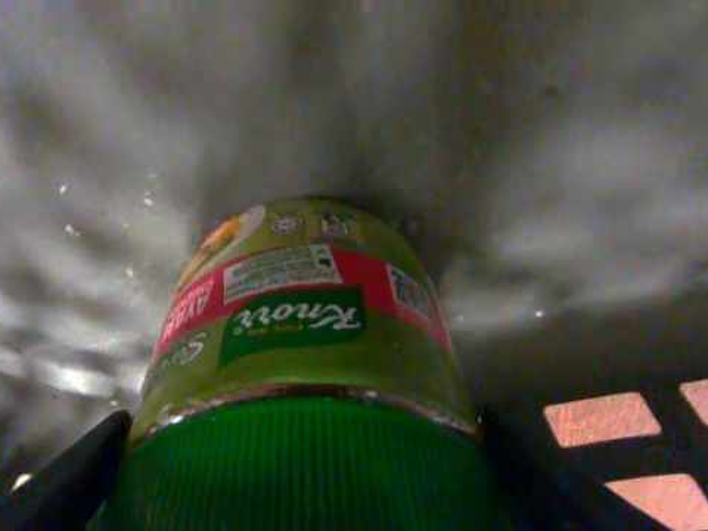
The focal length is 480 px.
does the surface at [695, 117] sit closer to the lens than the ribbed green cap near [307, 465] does no
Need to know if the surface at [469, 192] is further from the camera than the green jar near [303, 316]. yes
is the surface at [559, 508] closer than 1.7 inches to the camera no
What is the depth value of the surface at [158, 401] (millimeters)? 73 millimeters
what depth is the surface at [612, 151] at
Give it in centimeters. 11.7 centimeters
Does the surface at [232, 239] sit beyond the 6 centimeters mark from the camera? yes
